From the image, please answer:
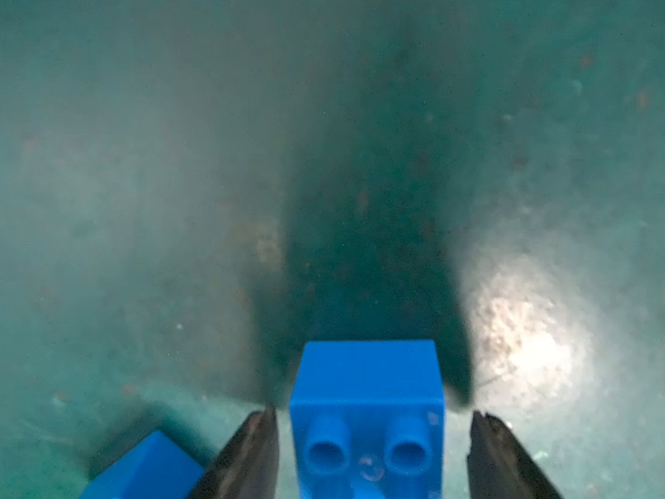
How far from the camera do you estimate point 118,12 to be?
0.250 ft

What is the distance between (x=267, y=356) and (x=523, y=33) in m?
0.09

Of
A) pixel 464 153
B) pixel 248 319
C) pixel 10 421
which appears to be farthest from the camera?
pixel 10 421

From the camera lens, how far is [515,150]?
0.246ft

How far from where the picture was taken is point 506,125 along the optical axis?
7.4cm

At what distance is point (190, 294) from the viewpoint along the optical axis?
98mm

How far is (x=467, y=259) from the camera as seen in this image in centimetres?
8.6

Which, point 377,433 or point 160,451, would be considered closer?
point 377,433

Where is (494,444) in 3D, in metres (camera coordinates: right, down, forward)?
(0.032, 0.036, 0.078)

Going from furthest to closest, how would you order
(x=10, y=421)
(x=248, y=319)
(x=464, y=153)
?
1. (x=10, y=421)
2. (x=248, y=319)
3. (x=464, y=153)

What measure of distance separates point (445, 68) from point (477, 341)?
0.06m

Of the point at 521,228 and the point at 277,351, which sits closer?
the point at 521,228

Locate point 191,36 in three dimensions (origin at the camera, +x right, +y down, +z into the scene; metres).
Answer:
(-0.026, -0.038, 0.076)

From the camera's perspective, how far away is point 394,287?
0.09 meters

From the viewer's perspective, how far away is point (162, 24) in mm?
76

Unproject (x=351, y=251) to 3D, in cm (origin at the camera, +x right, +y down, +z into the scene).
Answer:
(0.5, 0.0, 8.9)

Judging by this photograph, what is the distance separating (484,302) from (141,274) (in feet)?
0.26

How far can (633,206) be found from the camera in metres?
0.08

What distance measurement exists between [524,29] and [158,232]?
8.5 centimetres

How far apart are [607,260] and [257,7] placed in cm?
8.6

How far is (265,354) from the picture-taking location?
4.01 inches

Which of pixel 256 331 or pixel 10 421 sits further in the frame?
pixel 10 421

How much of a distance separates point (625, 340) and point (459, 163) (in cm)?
5.7
